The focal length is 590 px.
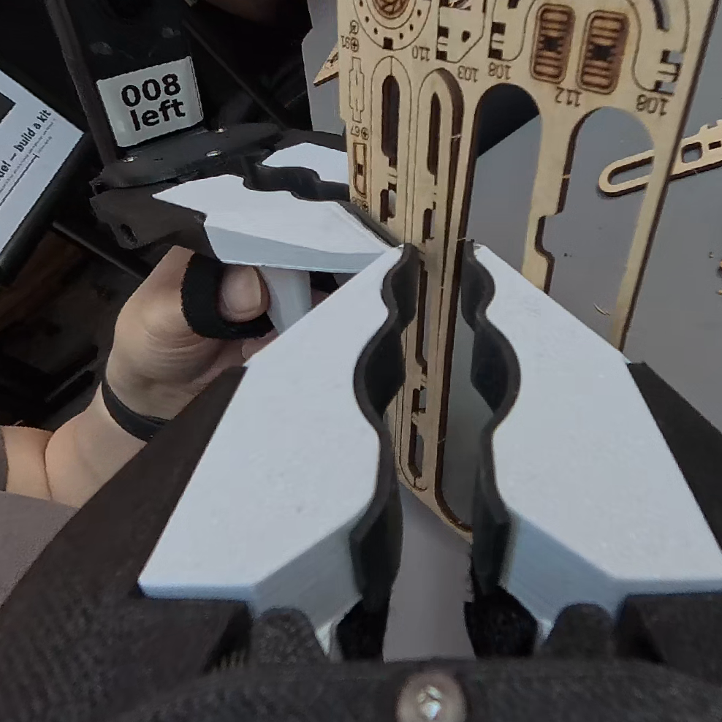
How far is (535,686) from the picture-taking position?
2.10 inches

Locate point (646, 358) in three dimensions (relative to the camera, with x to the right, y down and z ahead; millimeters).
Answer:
(93, -1, 179)

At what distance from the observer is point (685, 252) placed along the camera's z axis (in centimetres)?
18.6

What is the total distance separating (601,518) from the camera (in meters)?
0.070

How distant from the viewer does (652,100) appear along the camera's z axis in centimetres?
8.9

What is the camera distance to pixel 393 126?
5.53 inches

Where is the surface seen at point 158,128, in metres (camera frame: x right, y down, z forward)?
(-0.085, -0.101, 0.258)

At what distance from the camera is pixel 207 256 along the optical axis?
7.50 inches

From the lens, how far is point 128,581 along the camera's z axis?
7.2cm

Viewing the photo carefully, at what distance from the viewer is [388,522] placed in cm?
7.8

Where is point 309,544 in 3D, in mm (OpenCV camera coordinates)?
(-5, 20, 72)

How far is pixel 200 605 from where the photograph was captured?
6.8 cm
